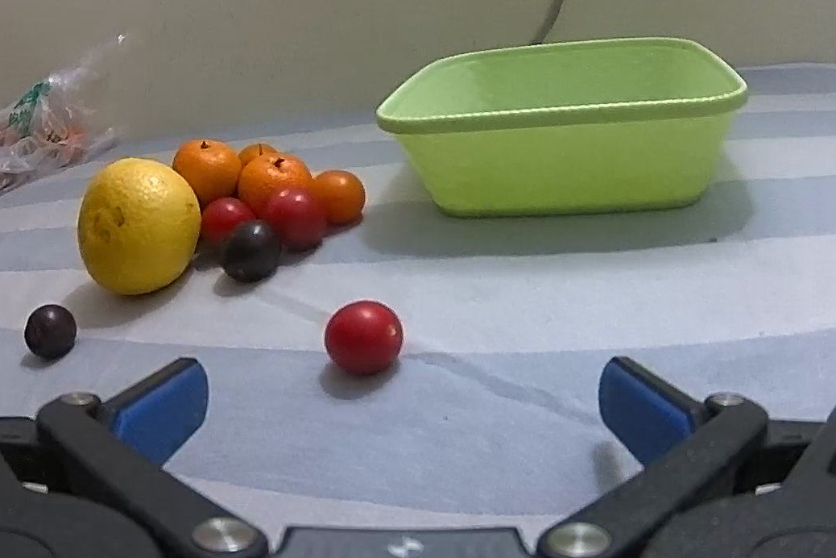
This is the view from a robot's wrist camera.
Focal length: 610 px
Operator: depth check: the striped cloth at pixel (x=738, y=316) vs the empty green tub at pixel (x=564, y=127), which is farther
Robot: empty green tub
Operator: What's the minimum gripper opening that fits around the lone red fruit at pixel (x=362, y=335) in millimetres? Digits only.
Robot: 26
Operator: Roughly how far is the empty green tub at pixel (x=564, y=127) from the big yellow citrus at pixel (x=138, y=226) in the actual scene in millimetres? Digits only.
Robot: 185
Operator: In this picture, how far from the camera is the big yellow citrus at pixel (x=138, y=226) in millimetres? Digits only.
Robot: 246
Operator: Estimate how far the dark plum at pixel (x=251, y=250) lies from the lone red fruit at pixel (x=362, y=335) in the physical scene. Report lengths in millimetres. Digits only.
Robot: 91
